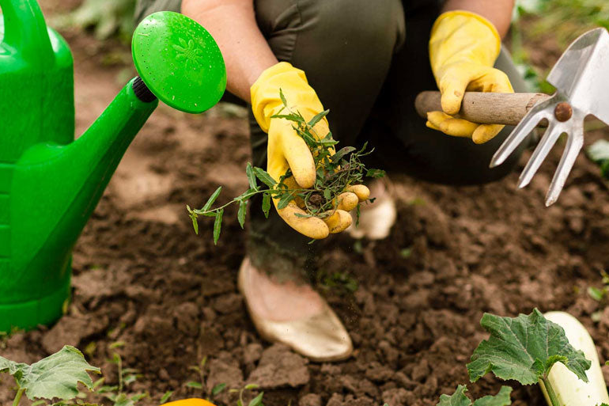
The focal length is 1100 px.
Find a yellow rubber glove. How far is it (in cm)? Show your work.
Location: (297, 147)
Edges: (270, 66), (327, 235)
Apparent size = √((327 − 270)² + (235 − 66)²) = 178 px
Real size ≈ 20.0 cm
Depth = focal length × real size ÷ apparent size = 1100 × 20.0 ÷ 178 = 123.6 cm
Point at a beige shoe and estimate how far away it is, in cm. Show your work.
Location: (293, 316)
Edges: (237, 275), (349, 356)
Apparent size = √((349 − 237)² + (356 − 275)²) = 138 px
Real size ≈ 18.8 cm
Depth = focal length × real size ÷ apparent size = 1100 × 18.8 ÷ 138 = 149.9 cm
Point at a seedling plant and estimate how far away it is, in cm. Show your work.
Location: (304, 199)
Edges: (193, 221), (371, 150)
Apparent size = √((371 − 193)² + (221 − 150)²) = 192 px
Real size ≈ 21.3 cm
Depth = focal length × real size ÷ apparent size = 1100 × 21.3 ÷ 192 = 122.0 cm
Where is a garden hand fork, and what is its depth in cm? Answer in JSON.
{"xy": [561, 108], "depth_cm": 116.3}
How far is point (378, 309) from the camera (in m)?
1.573
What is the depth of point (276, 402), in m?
1.412
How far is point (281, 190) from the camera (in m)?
1.211
